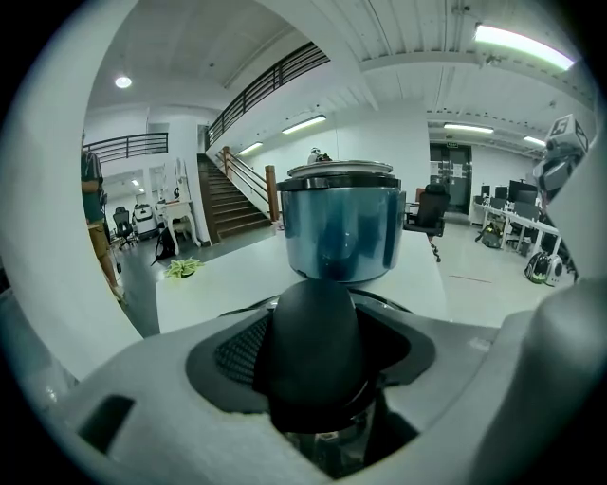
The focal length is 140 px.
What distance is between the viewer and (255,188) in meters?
3.534

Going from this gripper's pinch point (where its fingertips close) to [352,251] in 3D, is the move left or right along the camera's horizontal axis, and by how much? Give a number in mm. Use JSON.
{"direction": "right", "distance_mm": 59}

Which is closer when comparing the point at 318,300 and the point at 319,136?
the point at 318,300

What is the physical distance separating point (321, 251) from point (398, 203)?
14.4 cm

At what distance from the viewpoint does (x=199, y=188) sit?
5.776ft

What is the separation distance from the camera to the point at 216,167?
158.75 inches

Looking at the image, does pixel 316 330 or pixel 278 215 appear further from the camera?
pixel 278 215

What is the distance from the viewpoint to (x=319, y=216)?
0.209 m

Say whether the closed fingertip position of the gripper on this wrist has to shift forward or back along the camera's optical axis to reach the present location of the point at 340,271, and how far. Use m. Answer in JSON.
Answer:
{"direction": "forward", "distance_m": 0.117}

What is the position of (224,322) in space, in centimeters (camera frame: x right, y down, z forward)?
(-5.5, 5.4, 7.8)

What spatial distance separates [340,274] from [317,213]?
0.105 meters

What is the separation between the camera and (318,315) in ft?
0.301

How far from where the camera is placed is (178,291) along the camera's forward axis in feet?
0.796

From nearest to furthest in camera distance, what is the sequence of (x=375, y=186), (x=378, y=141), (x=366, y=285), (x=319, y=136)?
(x=375, y=186)
(x=366, y=285)
(x=378, y=141)
(x=319, y=136)

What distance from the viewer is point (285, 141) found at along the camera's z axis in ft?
12.201

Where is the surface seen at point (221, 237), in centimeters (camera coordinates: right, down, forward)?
(-151.4, -5.1, 228.2)

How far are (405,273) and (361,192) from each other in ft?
0.758

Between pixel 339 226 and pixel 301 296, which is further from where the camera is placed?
pixel 339 226

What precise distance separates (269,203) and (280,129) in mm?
2409

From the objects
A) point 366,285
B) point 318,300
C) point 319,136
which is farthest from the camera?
point 319,136

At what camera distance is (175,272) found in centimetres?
25.9

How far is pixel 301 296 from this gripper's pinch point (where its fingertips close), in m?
0.016

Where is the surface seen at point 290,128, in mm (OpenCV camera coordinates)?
(-409, -2637, 2852)

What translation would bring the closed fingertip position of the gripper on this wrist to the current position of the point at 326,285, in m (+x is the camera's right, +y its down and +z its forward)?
(0.007, -0.016, 0.005)

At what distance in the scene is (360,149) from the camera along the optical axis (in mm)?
2717

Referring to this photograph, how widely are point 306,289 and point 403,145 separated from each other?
3411mm

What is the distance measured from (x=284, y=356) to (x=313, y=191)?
19.1 cm
